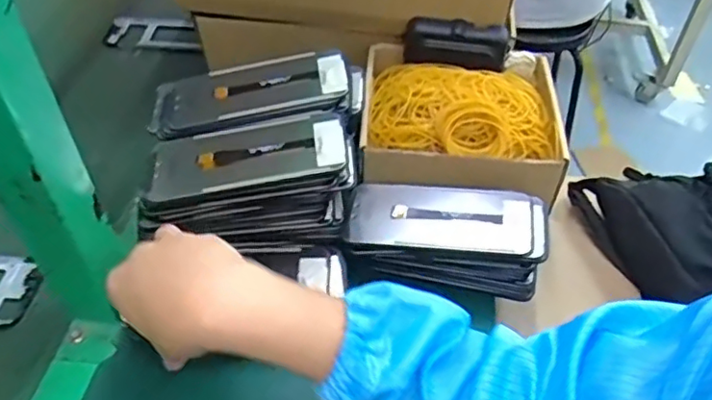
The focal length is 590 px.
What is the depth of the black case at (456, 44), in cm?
61.6
